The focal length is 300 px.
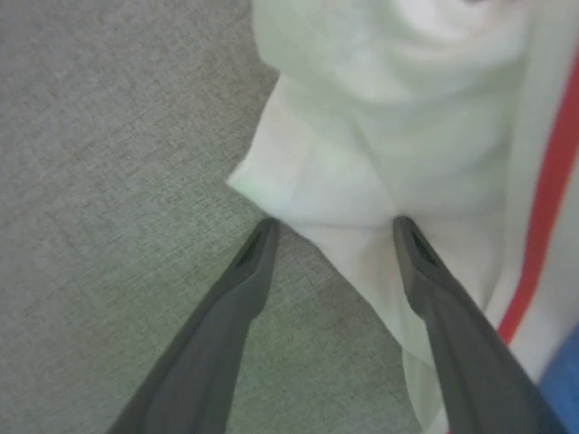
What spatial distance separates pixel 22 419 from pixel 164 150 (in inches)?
4.24

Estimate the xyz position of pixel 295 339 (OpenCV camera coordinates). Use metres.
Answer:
(0.002, 0.039, 0.095)

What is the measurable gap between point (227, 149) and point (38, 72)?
54 millimetres

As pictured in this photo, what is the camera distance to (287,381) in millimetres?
96

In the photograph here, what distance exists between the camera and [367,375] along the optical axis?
0.311 feet

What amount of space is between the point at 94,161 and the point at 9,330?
2.58 inches

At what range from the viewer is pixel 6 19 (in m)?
0.081

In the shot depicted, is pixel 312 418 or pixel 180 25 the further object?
pixel 312 418

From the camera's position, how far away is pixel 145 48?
8.0 centimetres

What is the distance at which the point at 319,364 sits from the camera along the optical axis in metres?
0.095

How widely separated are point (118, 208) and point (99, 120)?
1.00 inches

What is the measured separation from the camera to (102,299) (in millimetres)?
100

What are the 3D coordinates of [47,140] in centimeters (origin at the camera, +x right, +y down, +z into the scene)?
(-6.9, -2.2, 8.9)

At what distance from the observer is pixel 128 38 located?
3.12 inches

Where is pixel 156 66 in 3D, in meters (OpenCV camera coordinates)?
(-0.036, -0.041, 0.082)

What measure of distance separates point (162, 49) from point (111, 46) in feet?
0.044

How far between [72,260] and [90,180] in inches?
1.06

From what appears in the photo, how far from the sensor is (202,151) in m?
0.089

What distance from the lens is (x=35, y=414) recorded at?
0.108 m
